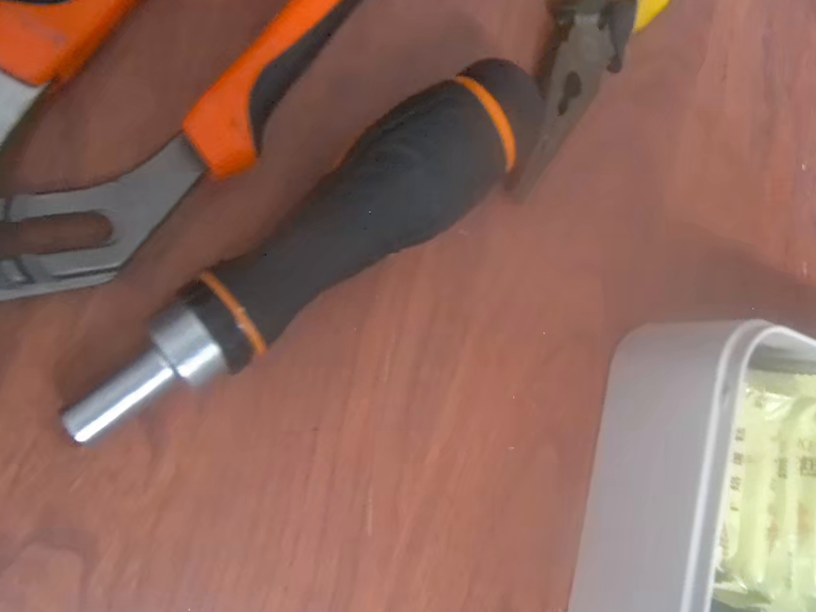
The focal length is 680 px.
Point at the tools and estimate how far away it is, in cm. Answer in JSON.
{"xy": [362, 212], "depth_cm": 18.1}
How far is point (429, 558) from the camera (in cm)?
21.9
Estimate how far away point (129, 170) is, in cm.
16.9
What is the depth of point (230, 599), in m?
0.19
